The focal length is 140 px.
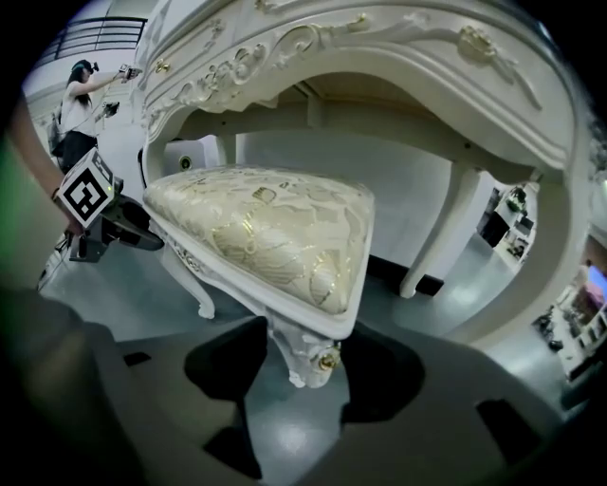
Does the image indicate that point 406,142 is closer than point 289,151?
Yes

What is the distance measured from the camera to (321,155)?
47.8 centimetres

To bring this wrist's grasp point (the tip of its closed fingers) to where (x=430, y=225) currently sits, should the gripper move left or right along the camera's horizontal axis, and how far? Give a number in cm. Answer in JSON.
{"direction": "right", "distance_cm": 46.4}

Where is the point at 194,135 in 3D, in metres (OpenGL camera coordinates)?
(-0.420, 0.413, -0.377)

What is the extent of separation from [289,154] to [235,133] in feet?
0.818

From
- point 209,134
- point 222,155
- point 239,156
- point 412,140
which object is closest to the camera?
point 412,140

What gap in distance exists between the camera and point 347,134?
401 millimetres

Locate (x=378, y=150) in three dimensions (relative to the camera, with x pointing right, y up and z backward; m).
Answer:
(0.239, 0.310, -0.390)

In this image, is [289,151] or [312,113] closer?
[312,113]

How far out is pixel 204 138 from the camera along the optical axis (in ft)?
1.780

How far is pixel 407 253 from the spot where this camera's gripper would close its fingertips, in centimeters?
59.5

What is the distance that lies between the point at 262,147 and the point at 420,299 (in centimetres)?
98.7

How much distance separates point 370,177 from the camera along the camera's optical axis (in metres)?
0.450

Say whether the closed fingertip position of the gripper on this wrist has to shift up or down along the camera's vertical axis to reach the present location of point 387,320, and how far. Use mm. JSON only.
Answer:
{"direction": "down", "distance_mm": 227}

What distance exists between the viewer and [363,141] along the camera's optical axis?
395 mm

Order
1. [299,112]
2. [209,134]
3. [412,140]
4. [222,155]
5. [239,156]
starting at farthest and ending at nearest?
[239,156] > [222,155] > [209,134] > [299,112] > [412,140]

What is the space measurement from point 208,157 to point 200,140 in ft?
0.314

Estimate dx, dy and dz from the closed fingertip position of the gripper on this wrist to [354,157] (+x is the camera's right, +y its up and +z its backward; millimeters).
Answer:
(173, 357, -329)

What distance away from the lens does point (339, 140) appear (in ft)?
1.397

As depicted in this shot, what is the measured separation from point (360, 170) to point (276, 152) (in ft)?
1.172

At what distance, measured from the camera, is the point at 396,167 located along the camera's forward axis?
1.286ft

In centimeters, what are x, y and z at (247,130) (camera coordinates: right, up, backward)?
(-23.2, 44.8, -44.9)

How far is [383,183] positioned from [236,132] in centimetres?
60.7

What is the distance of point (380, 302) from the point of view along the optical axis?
0.515 m

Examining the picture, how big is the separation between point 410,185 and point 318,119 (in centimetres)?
36.1

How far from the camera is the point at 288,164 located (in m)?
0.550

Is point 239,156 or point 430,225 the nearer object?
point 430,225
